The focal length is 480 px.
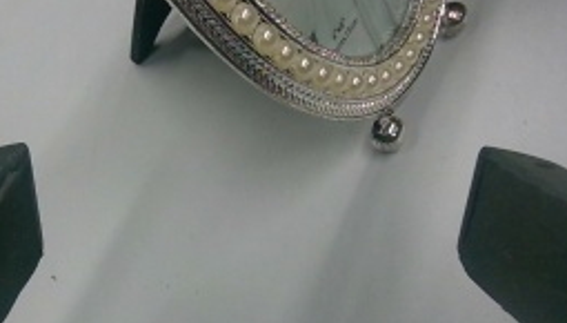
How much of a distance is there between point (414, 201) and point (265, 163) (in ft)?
0.175

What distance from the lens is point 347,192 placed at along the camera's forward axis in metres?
0.169

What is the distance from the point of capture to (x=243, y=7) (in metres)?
0.119

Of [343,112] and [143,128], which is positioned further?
[143,128]

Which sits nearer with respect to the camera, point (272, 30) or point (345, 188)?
point (272, 30)

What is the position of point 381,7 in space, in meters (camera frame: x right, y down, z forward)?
(0.030, -0.049, 0.163)

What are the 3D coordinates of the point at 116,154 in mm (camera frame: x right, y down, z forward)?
(-70, -3, 195)

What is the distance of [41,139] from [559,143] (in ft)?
0.658

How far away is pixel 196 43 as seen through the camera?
22.5 centimetres

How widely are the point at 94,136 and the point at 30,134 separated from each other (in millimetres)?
35

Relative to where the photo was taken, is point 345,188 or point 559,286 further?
point 345,188

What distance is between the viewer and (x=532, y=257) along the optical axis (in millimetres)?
81

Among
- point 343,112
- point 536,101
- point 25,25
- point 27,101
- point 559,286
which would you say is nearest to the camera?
point 559,286

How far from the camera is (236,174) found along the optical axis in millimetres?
180

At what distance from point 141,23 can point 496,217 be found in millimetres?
174

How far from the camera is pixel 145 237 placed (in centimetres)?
17.1

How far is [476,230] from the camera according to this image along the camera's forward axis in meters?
0.092

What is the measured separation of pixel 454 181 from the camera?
6.49 inches

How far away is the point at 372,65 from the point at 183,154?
79 millimetres

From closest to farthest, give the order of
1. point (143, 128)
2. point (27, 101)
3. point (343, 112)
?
point (343, 112) < point (143, 128) < point (27, 101)

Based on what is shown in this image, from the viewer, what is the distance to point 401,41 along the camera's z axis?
16.9 cm

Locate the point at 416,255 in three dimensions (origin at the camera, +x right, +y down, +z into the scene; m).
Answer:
(0.040, 0.029, 0.153)

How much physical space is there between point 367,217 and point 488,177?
0.246 feet
